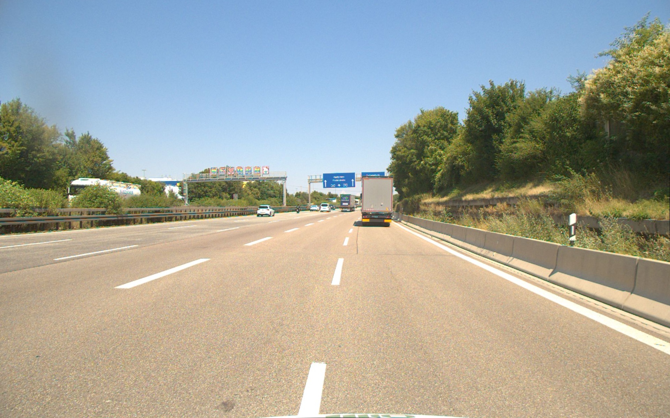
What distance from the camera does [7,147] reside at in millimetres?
63116

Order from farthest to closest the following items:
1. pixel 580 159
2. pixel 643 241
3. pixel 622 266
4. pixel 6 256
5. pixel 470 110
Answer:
pixel 470 110 > pixel 580 159 > pixel 6 256 > pixel 643 241 > pixel 622 266

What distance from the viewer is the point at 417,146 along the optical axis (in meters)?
58.8

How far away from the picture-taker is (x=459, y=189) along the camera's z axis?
39.6 m

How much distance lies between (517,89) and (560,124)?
10418 mm

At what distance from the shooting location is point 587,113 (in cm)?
1683

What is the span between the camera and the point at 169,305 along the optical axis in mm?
8868

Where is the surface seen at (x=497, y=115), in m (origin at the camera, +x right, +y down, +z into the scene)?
(8.63, -4.71, 30.89)

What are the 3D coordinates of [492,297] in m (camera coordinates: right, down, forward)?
(2.75, 1.58, 10.17)

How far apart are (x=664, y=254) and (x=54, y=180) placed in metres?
79.8

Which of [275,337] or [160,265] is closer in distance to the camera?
[275,337]

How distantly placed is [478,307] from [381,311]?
1657 millimetres

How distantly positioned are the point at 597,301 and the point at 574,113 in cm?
1014

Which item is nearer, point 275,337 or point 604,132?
point 275,337

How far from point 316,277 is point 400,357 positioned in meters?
6.82

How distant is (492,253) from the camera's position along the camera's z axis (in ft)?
59.2

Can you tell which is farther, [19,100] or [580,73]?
[19,100]

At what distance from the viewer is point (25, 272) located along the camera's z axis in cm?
1278

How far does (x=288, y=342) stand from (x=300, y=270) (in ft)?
24.5

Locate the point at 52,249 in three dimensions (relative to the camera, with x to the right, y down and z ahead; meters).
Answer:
(-9.78, 1.41, 19.17)

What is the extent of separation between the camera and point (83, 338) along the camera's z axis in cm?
664

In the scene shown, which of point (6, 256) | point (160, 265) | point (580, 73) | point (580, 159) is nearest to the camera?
point (160, 265)

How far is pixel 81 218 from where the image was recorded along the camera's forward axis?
33009 millimetres
